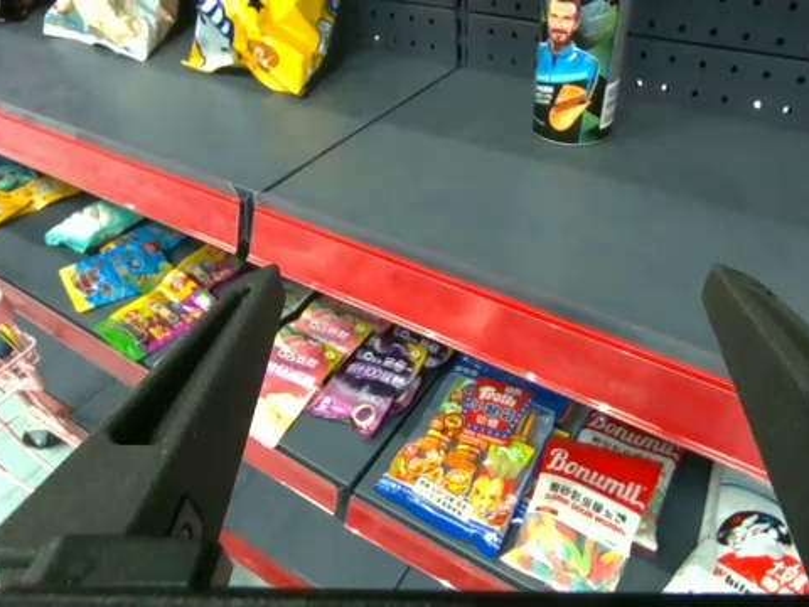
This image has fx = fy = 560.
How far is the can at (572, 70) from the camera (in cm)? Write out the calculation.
Actual size: about 6.0 cm
Edge pixels: (536, 67), (620, 74)
Size in pixels = sqrt((620 - 536)^2 + (74 - 67)^2) = 84 px
Distance = focal length * actual size / size in pixels = 560 * 6.0 / 84 = 40.0 cm
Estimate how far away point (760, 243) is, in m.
0.34
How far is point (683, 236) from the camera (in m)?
0.34
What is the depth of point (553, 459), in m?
0.65
